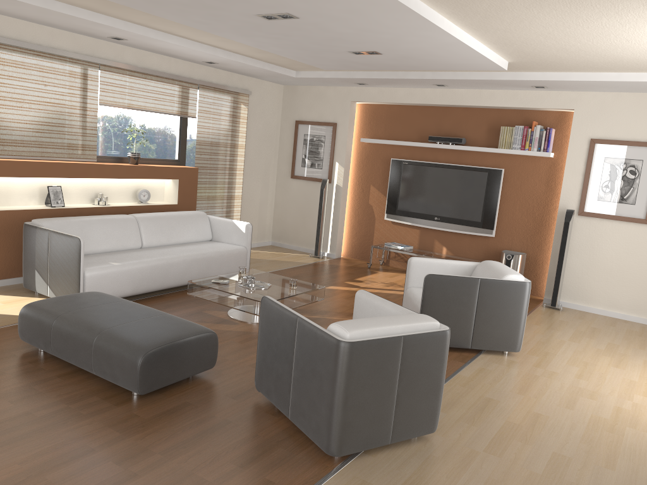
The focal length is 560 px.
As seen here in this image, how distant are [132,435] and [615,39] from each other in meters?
4.27

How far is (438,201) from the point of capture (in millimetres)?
7621

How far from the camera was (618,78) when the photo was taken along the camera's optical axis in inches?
217

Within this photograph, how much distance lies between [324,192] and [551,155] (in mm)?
3092

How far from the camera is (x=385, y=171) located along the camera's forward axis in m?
8.11

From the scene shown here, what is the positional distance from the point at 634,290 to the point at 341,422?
4.90m

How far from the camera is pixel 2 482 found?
2457 millimetres

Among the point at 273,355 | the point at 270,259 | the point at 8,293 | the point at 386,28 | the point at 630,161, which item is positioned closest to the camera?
the point at 273,355

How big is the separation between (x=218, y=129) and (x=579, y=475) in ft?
20.0

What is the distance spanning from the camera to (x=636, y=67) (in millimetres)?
5189

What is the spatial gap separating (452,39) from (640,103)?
3020 millimetres

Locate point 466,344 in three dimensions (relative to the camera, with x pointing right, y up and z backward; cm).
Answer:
(120, -85, -468)

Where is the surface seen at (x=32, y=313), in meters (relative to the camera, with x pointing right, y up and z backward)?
(-1.98, -0.48, -3.81)

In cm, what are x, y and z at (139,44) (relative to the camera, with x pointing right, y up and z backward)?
(-198, 213, -603)

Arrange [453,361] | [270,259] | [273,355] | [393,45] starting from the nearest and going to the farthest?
[273,355] < [453,361] < [393,45] < [270,259]

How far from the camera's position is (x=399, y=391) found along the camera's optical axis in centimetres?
296

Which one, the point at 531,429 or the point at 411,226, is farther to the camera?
the point at 411,226

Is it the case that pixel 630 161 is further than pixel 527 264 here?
No

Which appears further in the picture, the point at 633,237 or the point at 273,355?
the point at 633,237

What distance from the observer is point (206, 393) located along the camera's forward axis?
138 inches

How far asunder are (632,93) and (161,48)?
520 centimetres

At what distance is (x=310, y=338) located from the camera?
2.95m

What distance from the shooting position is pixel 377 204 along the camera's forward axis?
324 inches
